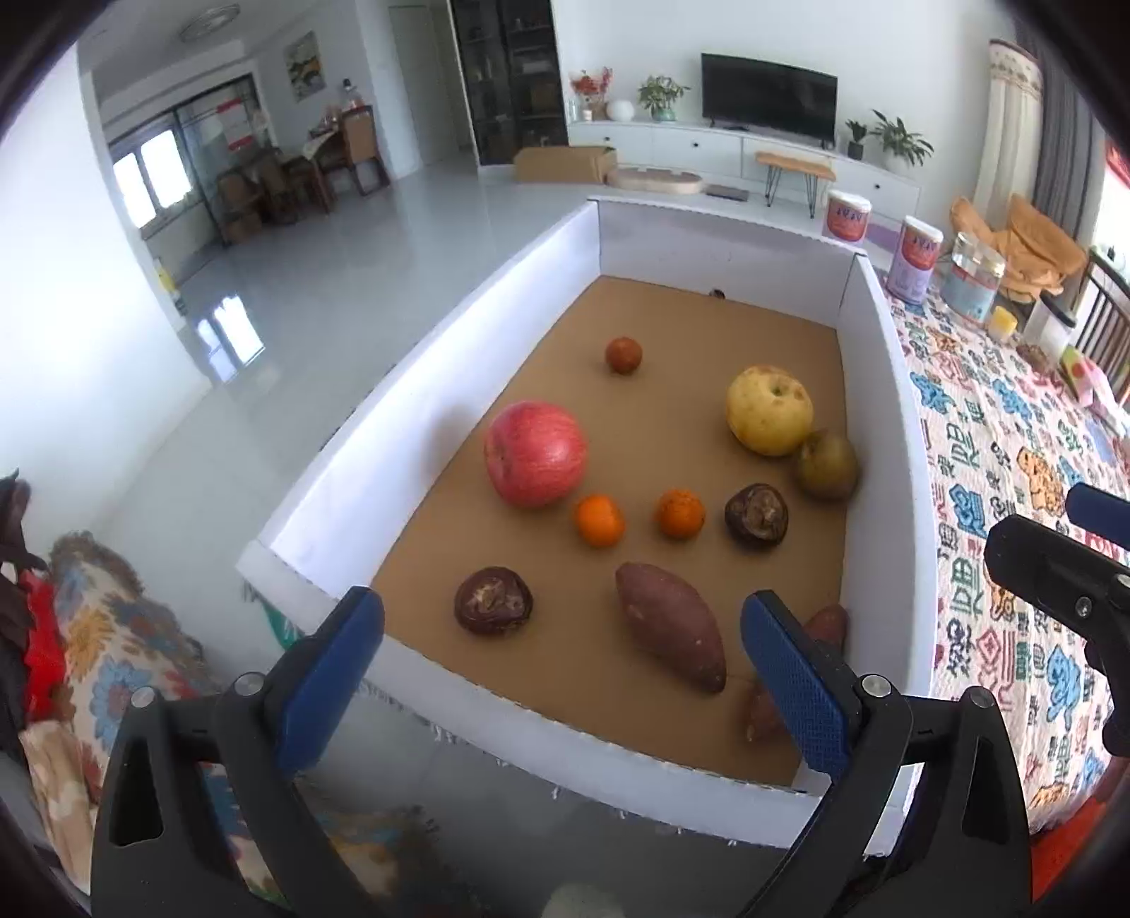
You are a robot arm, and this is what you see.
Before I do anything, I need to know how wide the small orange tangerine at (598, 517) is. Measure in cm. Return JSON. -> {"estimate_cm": 2.8}
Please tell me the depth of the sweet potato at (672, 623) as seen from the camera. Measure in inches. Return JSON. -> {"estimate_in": 8.1}
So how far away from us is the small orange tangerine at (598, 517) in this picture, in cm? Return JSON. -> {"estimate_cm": 25.5}
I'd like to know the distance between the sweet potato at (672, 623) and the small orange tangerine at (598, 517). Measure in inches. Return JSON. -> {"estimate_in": 3.0}
